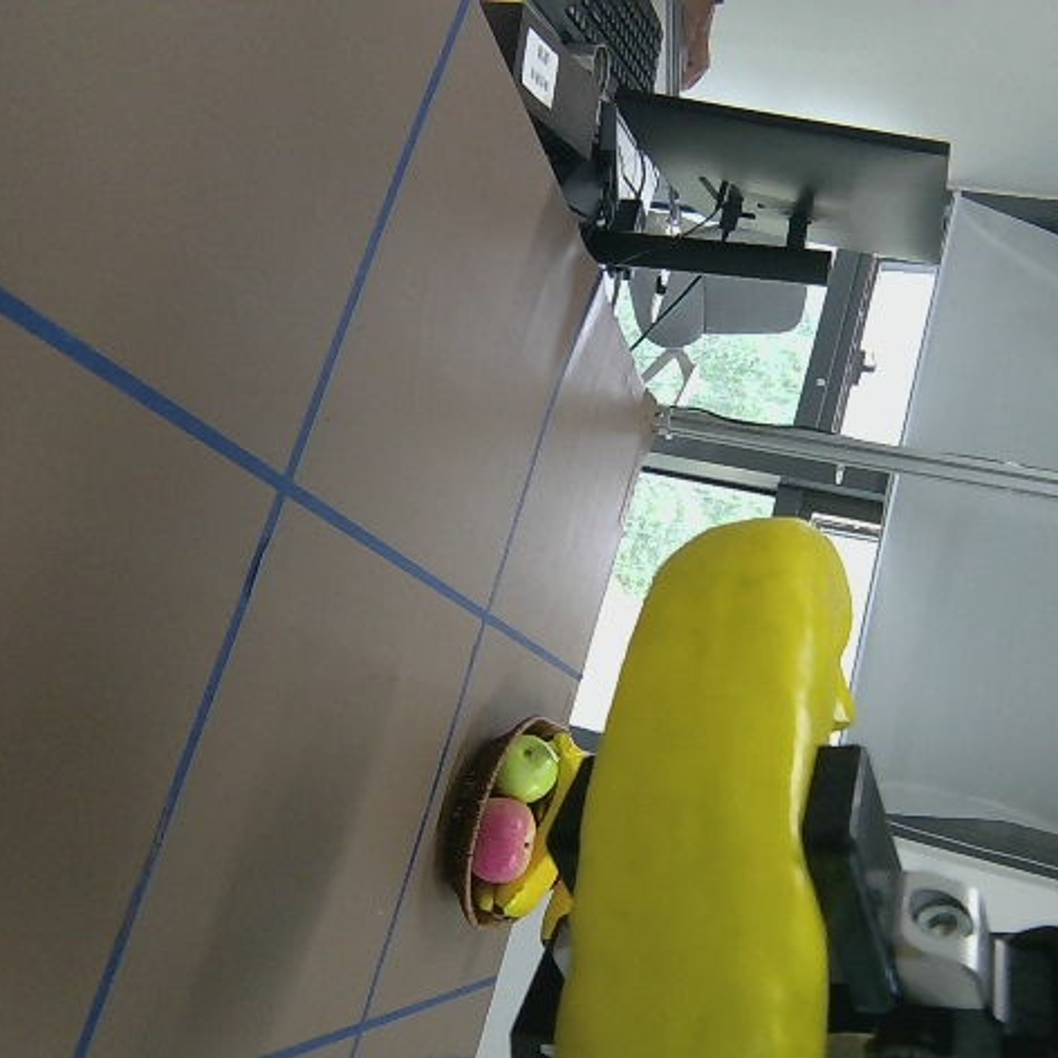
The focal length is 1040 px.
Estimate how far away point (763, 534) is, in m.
0.208
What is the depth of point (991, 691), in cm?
260.8
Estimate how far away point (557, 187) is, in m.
0.986
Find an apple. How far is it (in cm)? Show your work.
Position in the image: (532, 763)
Endpoints: (519, 800), (539, 738)
Span in pixels = √((539 - 519)² + (800 - 738)²) = 65 px
Actual span ≈ 6.8 cm
Distance = focal length × actual span / span in pixels = 1040 × 6.8 / 65 = 108.8 cm
